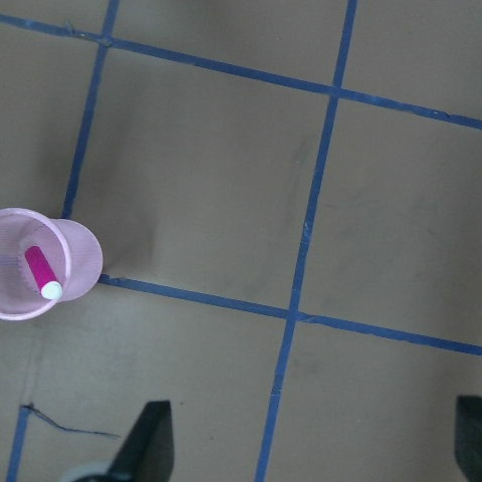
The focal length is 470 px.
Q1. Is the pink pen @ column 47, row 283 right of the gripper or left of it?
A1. left

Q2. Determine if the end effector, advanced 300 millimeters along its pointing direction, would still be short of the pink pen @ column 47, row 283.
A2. no

